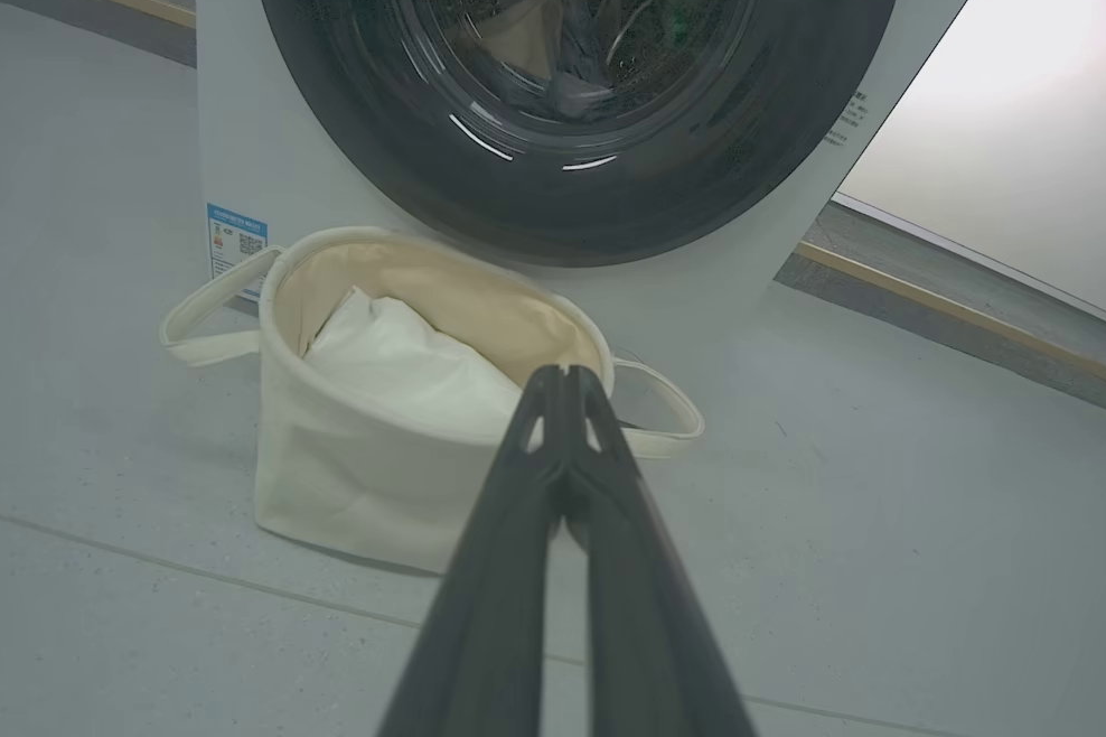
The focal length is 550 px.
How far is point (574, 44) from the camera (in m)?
0.612
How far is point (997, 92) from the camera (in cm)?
136.0
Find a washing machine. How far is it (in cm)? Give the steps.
Location: (588, 102)
Endpoints: (202, 159), (855, 159)
Apparent span = 855 - 202 = 653 px
Actual span ≈ 63.6 cm
Depth = focal length · actual span / apparent span = 550 · 63.6 / 653 = 53.6 cm
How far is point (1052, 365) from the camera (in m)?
1.390
